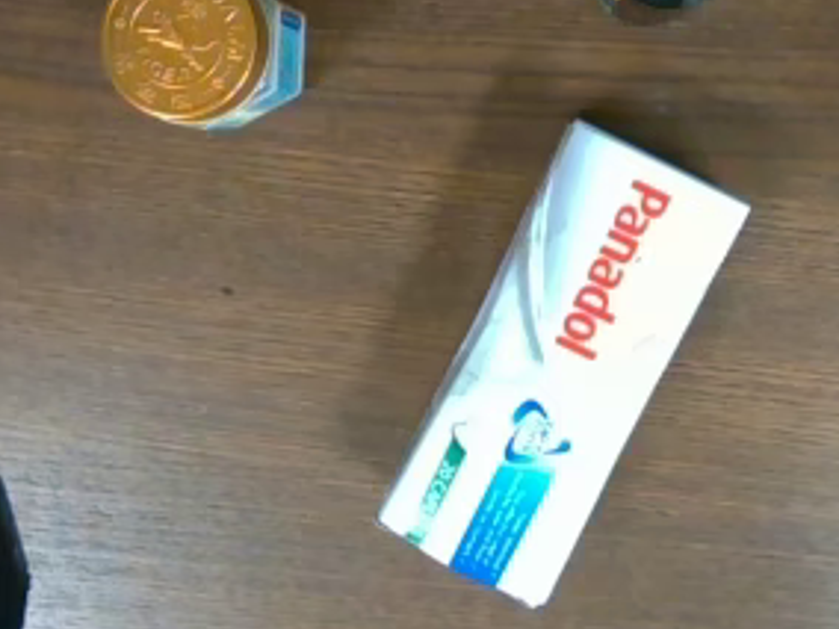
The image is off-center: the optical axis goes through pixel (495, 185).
position of the small gold-lidded jar wrt camera, x right, y down, z forward, units mm?
Answer: [-68, -35, 227]
